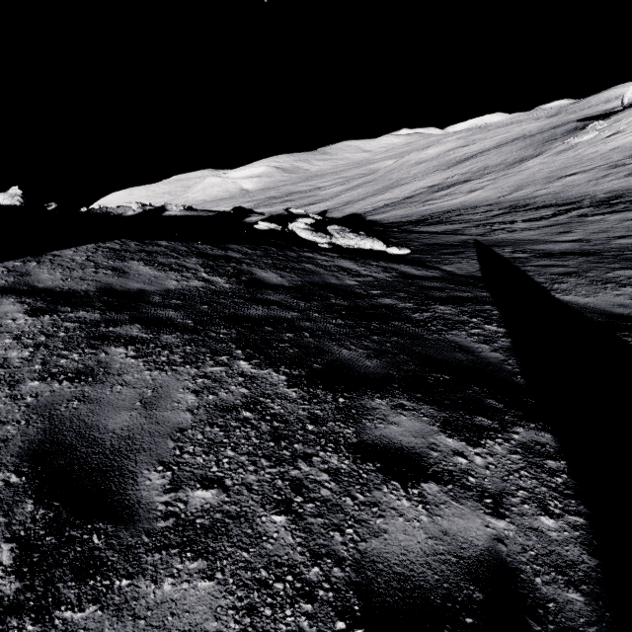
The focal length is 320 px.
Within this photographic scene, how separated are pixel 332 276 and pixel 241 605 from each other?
23.6ft

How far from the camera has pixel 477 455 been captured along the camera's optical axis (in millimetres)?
2816

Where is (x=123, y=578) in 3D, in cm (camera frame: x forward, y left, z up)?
(186, 113, -154)

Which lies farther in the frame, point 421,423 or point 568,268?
point 568,268

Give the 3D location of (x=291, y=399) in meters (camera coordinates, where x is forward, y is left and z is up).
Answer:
(3.35, 0.26, -0.88)

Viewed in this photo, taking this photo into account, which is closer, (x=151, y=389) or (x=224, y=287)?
(x=151, y=389)

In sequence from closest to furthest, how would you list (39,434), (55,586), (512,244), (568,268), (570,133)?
(55,586) < (39,434) < (568,268) < (512,244) < (570,133)

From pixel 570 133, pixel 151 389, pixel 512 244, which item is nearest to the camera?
pixel 151 389

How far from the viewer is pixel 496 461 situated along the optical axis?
2768mm

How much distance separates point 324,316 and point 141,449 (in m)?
3.61

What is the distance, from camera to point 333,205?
60.1 metres

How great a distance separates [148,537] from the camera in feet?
6.76

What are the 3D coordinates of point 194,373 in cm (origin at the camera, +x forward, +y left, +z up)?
(365, 141, -67)

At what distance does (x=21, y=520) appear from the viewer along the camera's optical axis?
2109 mm

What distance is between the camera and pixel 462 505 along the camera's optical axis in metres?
2.39

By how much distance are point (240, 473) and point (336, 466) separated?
0.78 meters

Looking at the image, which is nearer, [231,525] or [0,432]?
[231,525]

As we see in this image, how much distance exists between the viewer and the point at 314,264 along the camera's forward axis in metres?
9.32

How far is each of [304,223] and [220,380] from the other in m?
10.9

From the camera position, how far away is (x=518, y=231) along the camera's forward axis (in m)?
15.2

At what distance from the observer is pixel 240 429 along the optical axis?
2939 mm

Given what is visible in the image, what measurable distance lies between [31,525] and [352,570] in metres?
2.12

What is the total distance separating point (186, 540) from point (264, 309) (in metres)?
4.03
